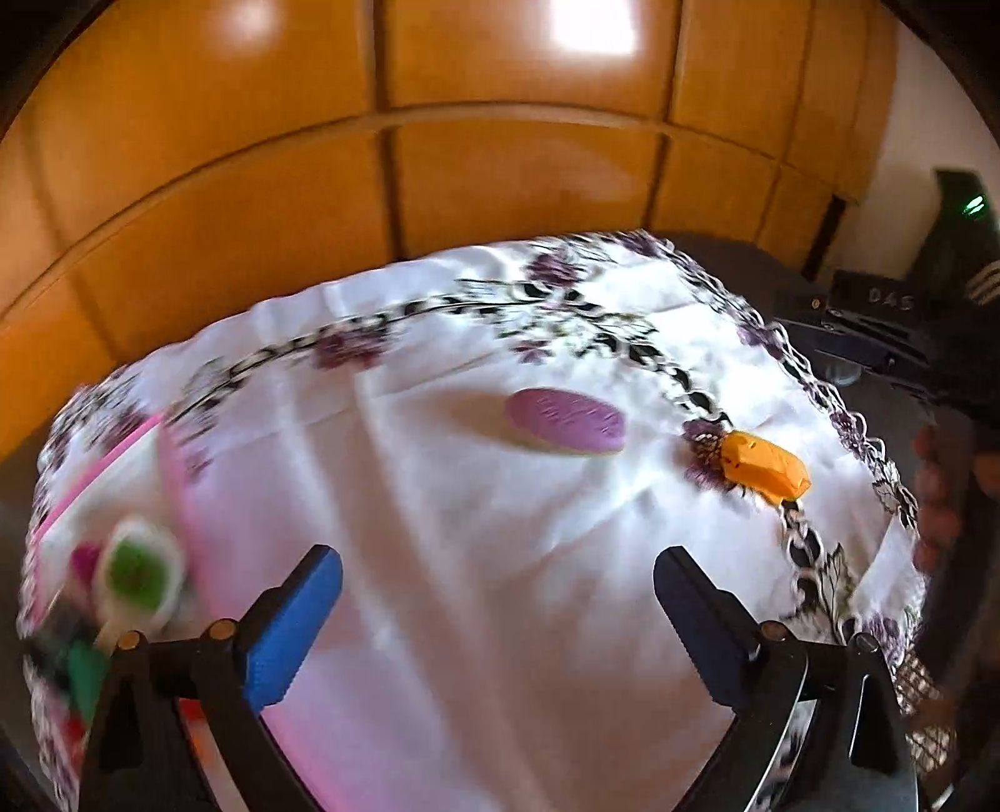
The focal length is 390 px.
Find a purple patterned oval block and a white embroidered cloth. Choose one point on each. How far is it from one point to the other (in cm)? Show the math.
Purple patterned oval block: pixel (570, 421), depth: about 21.7 cm
White embroidered cloth: pixel (498, 658), depth: about 15.8 cm
Gap across the image: about 12.0 cm
Depth gap = 21.7 - 15.8 = 5.9 cm
Total distance = sqrt(gap across the image^2 + depth gap^2) = sqrt(12.0^2 + 5.9^2) = 13.4 cm
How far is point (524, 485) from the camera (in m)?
0.217
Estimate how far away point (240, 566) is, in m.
0.172
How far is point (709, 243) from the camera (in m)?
0.466
